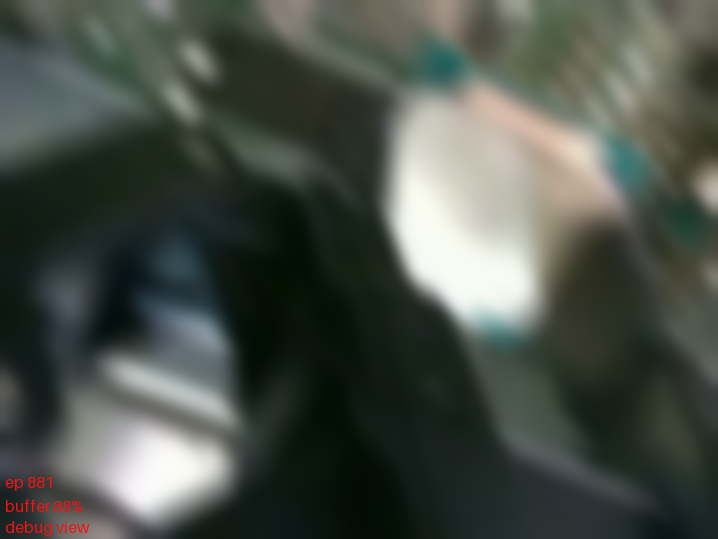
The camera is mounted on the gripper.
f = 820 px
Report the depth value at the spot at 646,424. 10.9 centimeters
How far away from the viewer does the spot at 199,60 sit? 31.7 centimeters
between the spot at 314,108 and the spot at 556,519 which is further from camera the spot at 314,108
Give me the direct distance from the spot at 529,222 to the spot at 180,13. 22.3 centimeters
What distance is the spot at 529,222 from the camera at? 14.8 centimeters
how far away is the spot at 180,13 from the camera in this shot 32.4 centimeters
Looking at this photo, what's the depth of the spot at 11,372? 6.6 centimeters
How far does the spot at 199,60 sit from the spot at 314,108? 5.2 centimeters
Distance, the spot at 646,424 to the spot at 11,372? 8.0 centimeters
